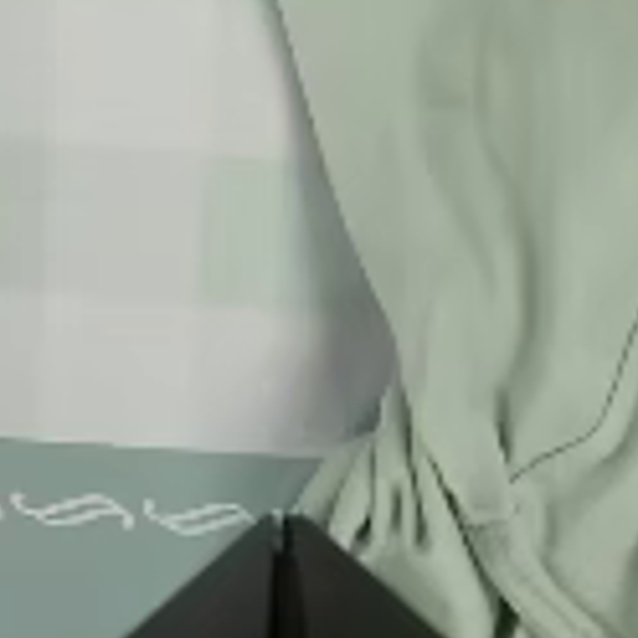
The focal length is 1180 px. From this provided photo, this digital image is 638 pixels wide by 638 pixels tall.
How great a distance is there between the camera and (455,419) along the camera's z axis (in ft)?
1.092

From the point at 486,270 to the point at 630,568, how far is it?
0.099 m

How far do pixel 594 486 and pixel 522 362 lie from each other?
0.043 m

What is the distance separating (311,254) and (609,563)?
0.126 metres

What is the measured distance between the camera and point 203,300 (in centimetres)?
32.6

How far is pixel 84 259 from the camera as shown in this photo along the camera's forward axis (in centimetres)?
32.2

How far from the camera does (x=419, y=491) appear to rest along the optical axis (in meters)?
0.339

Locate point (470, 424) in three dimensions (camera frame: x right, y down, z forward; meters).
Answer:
(0.043, 0.030, 0.333)

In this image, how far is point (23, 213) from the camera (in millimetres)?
318

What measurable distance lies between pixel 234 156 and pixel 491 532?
0.128 m

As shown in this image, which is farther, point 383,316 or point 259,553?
point 383,316

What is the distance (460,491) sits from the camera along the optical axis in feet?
1.092

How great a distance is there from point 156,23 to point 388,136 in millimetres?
69

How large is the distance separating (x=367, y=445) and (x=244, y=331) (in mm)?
48

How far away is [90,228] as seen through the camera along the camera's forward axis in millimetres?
320

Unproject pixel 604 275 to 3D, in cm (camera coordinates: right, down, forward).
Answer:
(7.9, -1.2, 33.1)

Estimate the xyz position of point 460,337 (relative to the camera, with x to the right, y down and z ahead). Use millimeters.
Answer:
(39, 5, 331)

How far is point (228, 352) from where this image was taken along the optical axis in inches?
12.97

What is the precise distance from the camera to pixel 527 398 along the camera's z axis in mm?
336

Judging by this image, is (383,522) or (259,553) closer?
(259,553)

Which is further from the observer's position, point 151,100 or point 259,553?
point 151,100
